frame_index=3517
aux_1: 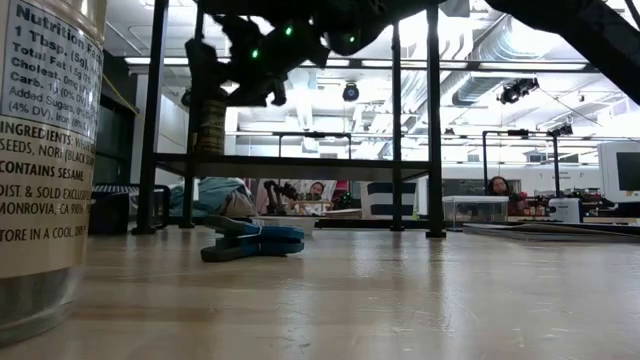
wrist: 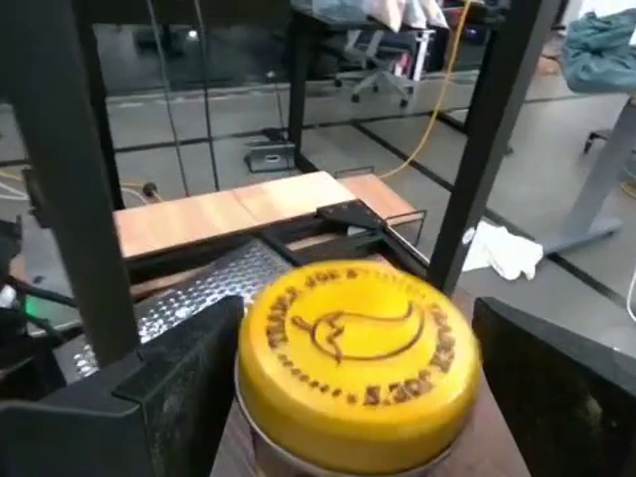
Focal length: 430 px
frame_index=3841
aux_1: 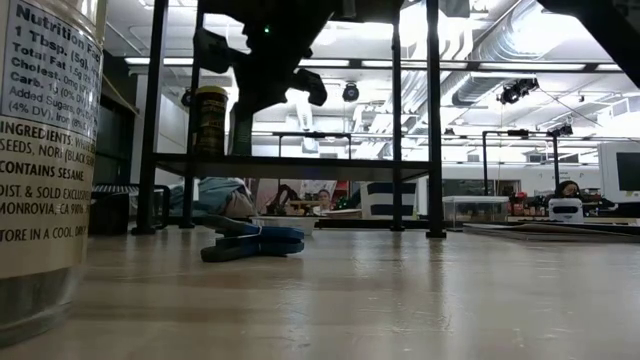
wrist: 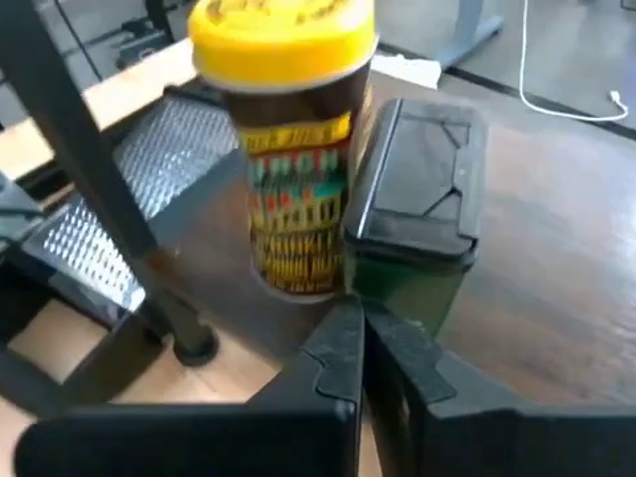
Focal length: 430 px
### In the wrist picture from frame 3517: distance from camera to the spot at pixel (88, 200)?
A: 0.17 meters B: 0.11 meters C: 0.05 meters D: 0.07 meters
B

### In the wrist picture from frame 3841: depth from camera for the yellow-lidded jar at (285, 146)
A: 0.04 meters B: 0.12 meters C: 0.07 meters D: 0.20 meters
B

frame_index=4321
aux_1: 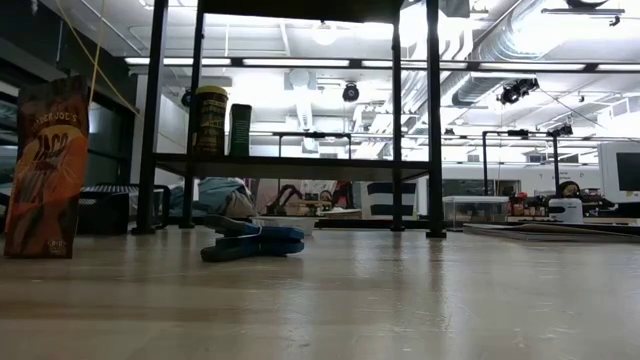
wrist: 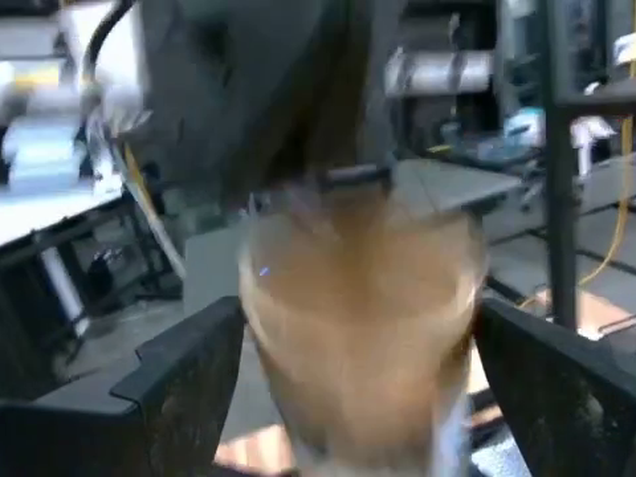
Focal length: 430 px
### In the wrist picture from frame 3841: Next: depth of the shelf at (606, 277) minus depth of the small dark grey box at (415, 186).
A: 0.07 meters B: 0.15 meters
A

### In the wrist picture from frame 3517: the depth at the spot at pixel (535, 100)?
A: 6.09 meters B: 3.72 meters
B

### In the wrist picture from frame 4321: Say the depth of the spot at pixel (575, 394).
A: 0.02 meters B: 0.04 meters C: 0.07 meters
C

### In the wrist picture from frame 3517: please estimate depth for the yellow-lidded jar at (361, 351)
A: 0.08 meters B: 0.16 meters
A

